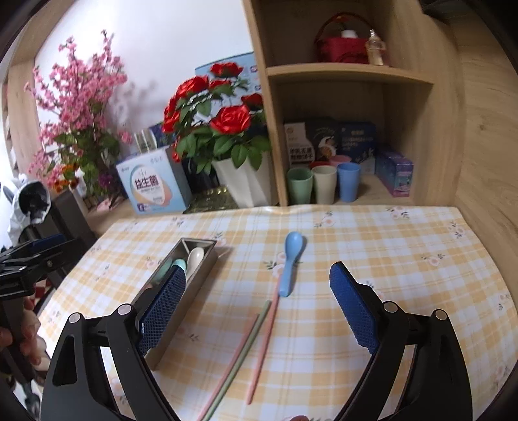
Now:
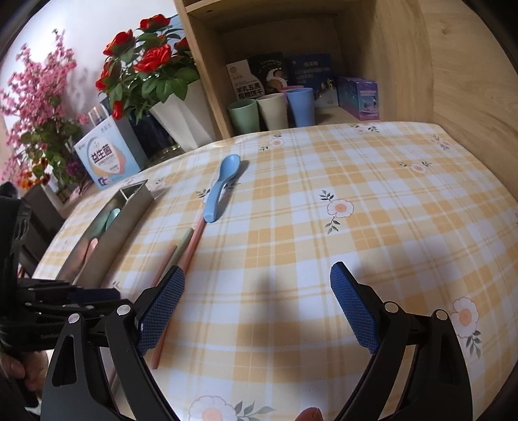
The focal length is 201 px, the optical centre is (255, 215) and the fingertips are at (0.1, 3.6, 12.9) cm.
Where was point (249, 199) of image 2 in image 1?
[313, 281]
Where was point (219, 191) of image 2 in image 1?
[291, 270]
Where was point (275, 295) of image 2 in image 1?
[336, 356]
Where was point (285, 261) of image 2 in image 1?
[341, 334]
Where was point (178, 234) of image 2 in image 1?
[255, 302]
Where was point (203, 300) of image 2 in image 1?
[285, 359]
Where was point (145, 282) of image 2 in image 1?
[230, 341]
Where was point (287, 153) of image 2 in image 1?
[338, 236]
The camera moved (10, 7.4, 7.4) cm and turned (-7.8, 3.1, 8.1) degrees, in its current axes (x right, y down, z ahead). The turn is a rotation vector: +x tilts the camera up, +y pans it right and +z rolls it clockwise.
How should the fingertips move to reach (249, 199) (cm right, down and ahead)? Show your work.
Same point in image 1: (313, 281)
Lens distortion: too large to triangulate
Depth by eye ≈ 26.3 cm
Right of the camera = (x - centre x) * depth / focal length = (249 - 255) * 26.3 / 201 = -0.8 cm
Down from the camera = (y - centre y) * depth / focal length = (199 - 215) * 26.3 / 201 = -2.1 cm
Offset = (right, down, depth) - fingertips = (-0.8, -2.1, 26.3) - (0.1, 3.6, 12.9) = (-0.9, -5.7, 13.4) cm
If I closed now, would that point be between the fingertips? no
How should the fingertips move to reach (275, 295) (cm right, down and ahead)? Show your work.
Same point in image 1: (336, 356)
Lens distortion: too large to triangulate
Depth by eye ≈ 15.5 cm
Right of the camera ≈ 1.7 cm
Down from the camera ≈ 6.6 cm
Offset = (right, down, depth) - fingertips = (1.7, 6.6, 15.5) - (0.1, 3.6, 12.9) = (1.6, 3.0, 2.6) cm
If I closed now, would that point be between the fingertips? no
